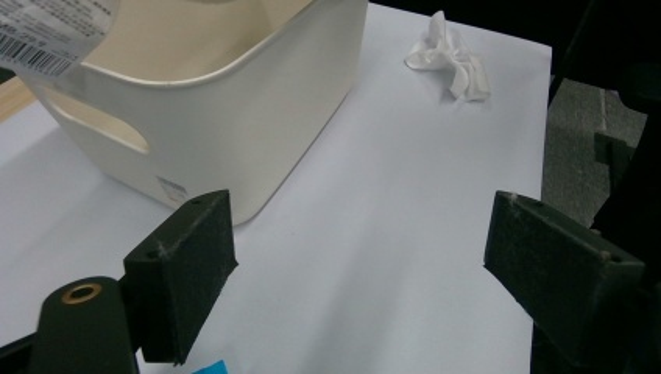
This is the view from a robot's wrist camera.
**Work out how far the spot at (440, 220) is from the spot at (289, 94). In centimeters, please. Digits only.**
16.5

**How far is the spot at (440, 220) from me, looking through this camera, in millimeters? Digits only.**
293

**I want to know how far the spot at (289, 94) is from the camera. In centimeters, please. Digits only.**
23.7

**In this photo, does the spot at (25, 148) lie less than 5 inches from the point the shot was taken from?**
Nope

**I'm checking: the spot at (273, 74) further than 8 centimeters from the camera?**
Yep

